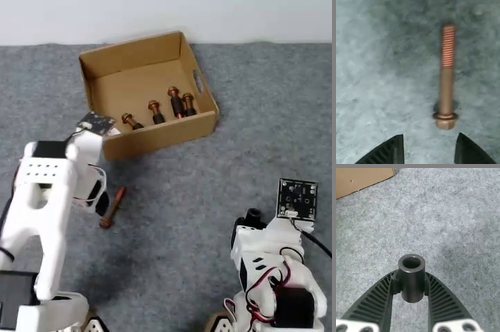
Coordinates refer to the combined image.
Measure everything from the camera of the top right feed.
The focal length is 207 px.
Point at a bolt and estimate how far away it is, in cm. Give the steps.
Location: (446, 78)
Endpoints: (444, 24), (444, 129)
Size in the image = 129 - 24 = 105 px
True size: about 7.5 cm
Depth = focal length * true size / size in the image = 207 * 7.5 / 105 = 14.8 cm
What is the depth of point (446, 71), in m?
0.148
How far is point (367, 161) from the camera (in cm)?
10.4
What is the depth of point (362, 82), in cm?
16.0
